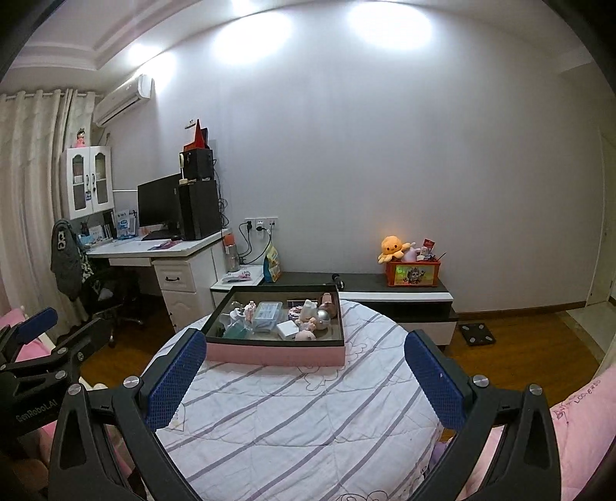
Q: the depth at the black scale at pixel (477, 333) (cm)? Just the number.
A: 134.8
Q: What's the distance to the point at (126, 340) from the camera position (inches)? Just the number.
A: 58.3
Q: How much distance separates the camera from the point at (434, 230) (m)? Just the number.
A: 1.413
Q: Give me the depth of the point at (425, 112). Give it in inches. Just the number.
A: 46.0
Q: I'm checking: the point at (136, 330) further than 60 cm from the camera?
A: yep
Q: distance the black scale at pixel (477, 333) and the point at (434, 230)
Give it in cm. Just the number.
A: 84.7
